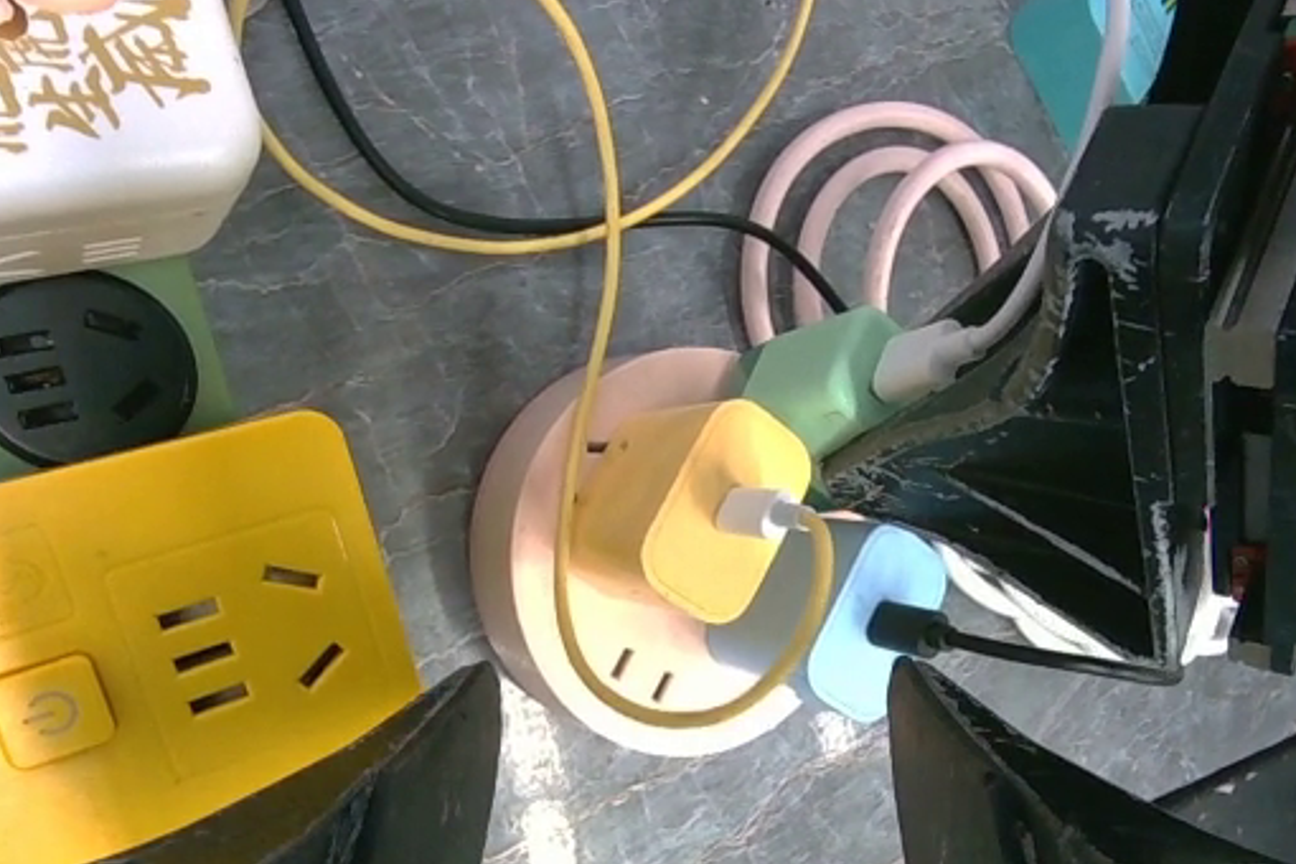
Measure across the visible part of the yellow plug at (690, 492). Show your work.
Actual span ≈ 4.2 cm
Endpoints: (642, 597), (733, 401)
Span in the image = √((733 - 642)² + (597 - 401)²) = 216 px
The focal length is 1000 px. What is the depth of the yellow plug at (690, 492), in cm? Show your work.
Distance from the camera = focal length · actual span / span in the image = 1000 · 4.2 / 216 = 19.4 cm
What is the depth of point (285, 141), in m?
0.22
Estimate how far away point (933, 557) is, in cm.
21.8
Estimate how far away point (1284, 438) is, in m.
0.12
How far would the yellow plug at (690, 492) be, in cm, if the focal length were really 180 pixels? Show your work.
Distance from the camera = focal length · actual span / span in the image = 180 · 4.2 / 216 = 3.5 cm
